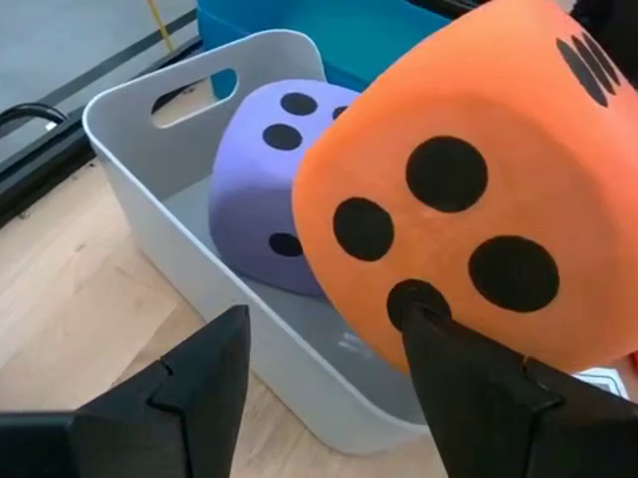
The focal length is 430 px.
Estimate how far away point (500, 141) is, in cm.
7.6
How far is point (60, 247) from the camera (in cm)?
23.7
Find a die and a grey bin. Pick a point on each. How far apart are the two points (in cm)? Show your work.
Die: pixel (501, 201), depth ≈ 7.9 cm
Grey bin: pixel (344, 392), depth ≈ 13.7 cm
Offset across the image ≈ 5.9 cm
Depth offset = 13.7 - 7.9 = 5.8 cm
Straight-line distance = √(offset across the image² + depth offset²) = √(5.9² + 5.8²) = 8.3 cm
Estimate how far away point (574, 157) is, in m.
0.072
